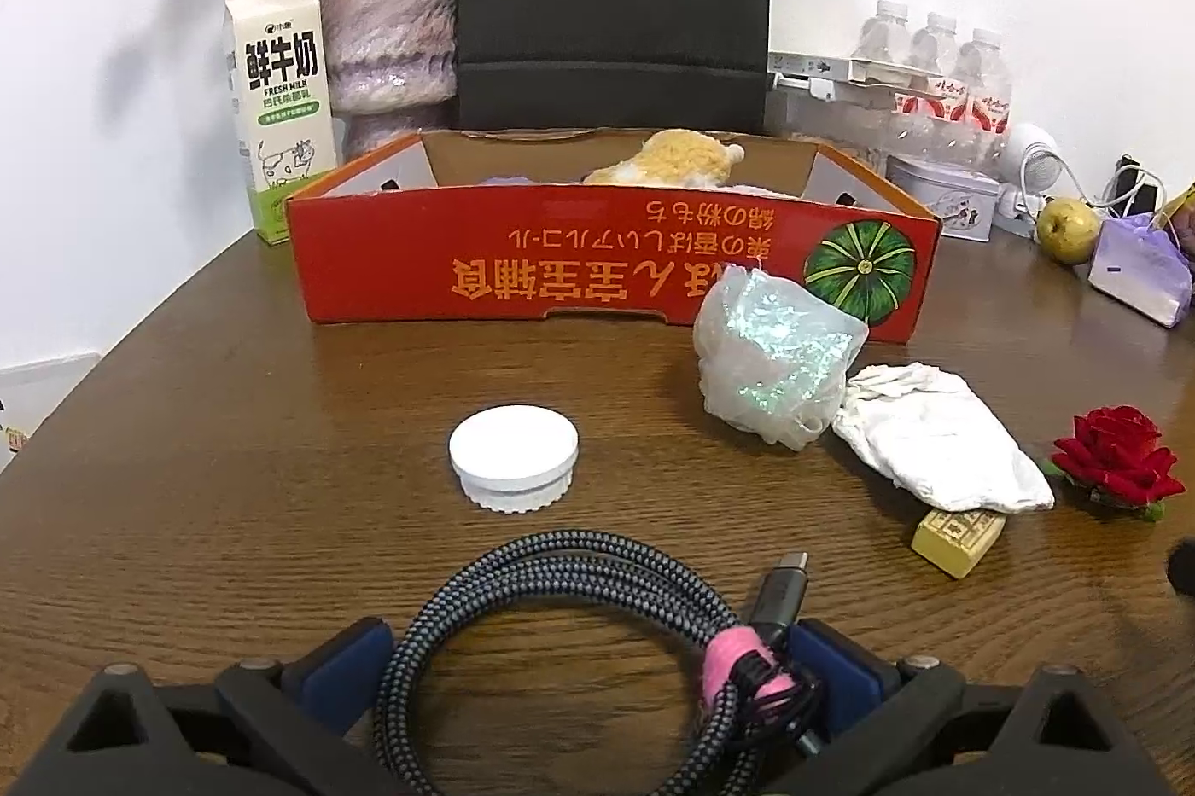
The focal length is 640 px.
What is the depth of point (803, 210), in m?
0.258
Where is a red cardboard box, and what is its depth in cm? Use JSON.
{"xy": [404, 232], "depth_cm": 27.6}
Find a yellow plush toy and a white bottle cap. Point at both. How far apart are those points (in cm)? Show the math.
Yellow plush toy: pixel (673, 159), depth: about 34.5 cm
White bottle cap: pixel (512, 456), depth: about 19.4 cm
Gap in the image plane: about 19.5 cm
Depth gap = 34.5 - 19.4 = 15.1 cm
Distance = sqrt(gap in the image plane^2 + depth gap^2) = sqrt(19.5^2 + 15.1^2) = 24.7 cm
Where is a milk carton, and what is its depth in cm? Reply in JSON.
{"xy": [276, 51], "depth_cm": 36.1}
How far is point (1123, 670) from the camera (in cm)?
13.8
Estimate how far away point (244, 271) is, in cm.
39.6
